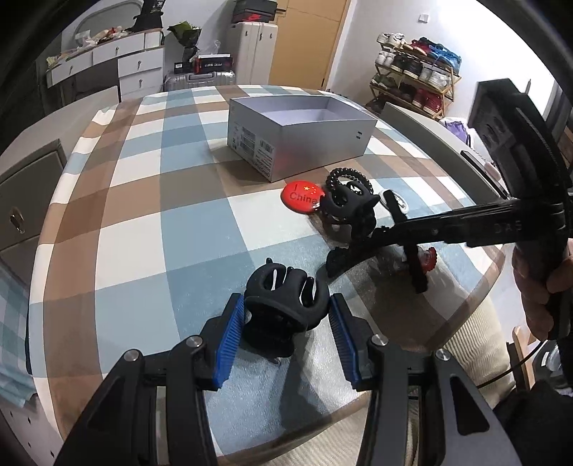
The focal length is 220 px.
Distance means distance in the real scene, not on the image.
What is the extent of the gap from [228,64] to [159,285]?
60.16 inches

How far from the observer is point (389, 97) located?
53.91 inches

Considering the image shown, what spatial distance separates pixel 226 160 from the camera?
0.765ft

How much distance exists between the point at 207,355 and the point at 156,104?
0.51 metres

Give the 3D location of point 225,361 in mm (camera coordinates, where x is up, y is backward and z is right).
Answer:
(-45, -75, -24)

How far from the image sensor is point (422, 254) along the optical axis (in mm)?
168

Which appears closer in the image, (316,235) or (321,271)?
(321,271)

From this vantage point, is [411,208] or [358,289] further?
[411,208]

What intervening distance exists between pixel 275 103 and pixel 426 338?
31.2 cm

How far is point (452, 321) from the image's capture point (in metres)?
0.15

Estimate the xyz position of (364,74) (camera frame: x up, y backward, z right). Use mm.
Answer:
(1725, -1638, 784)

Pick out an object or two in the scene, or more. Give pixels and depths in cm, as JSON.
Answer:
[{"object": "checked tablecloth", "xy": [143, 233], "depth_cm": 15.4}]

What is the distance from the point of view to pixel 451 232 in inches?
4.53

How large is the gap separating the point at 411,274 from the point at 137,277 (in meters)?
0.22

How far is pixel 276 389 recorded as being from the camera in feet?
0.35

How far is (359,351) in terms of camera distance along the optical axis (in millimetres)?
73

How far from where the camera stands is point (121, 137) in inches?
9.69
